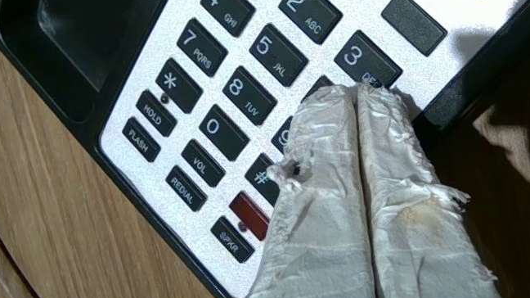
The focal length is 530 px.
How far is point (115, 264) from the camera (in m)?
0.232
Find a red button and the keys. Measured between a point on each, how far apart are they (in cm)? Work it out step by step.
Red button: pixel (250, 213), depth ≈ 15.9 cm
Keys: pixel (257, 51), depth ≈ 14.4 cm
Difference in the image plane ≈ 4.6 cm
Depth difference = 15.9 - 14.4 = 1.5 cm
Straight-line distance = sqrt(difference in the image plane^2 + depth difference^2) = sqrt(4.6^2 + 1.5^2) = 4.8 cm
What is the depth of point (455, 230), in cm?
8.3
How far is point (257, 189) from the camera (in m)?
0.156
